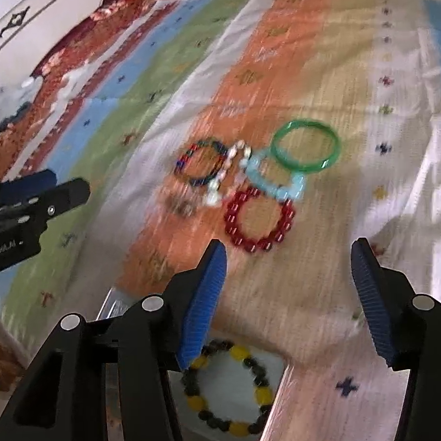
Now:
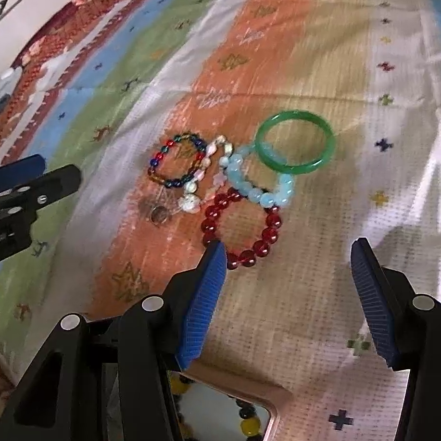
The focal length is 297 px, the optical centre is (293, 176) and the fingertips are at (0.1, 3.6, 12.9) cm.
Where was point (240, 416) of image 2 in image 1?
[254, 386]
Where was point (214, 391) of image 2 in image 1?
[232, 361]
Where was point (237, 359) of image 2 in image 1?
[254, 332]
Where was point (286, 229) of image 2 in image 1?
[299, 218]
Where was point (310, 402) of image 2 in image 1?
[319, 371]
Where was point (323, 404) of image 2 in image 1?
[331, 372]
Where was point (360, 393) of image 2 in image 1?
[365, 362]
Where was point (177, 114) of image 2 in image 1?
[200, 122]
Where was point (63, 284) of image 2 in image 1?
[89, 272]
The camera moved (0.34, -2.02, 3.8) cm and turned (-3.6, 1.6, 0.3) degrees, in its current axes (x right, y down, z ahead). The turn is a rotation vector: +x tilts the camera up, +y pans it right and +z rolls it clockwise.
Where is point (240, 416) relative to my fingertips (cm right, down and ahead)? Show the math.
Same point in image 1: (254, 386)
Lens distortion: too large to triangulate
Depth ~ 15.4 cm
Right of the camera ~ -3.7 cm
Down from the camera ~ 16.7 cm
From the fingertips = (right, down, depth) - fingertips = (-3.7, 16.7, 15.4) - (0.1, 3.6, 12.9) = (-3.8, 13.1, 2.5) cm
Between the fingers? no
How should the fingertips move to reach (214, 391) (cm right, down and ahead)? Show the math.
Same point in image 1: (232, 361)
Lens distortion: too large to triangulate
Depth ~ 16.6 cm
Right of the camera ~ -5.7 cm
Down from the camera ~ 15.4 cm
From the fingertips = (right, down, depth) - fingertips = (-5.7, 15.4, 16.6) - (0.1, 3.6, 12.9) = (-5.8, 11.8, 3.7) cm
Between the fingers? no
